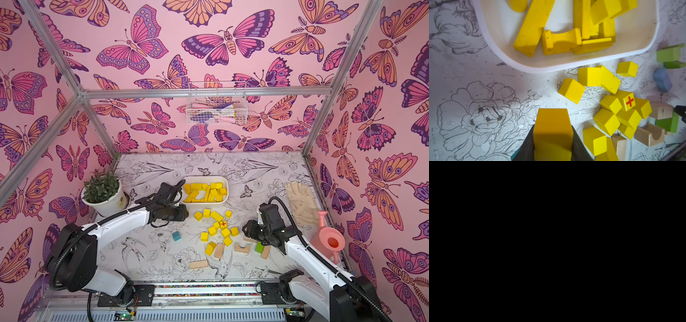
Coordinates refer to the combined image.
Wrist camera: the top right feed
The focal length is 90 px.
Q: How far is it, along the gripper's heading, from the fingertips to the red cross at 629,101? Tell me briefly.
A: That'd be 79 millimeters.
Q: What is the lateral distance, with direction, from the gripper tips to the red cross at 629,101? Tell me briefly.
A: It comes to 153 millimeters to the right.
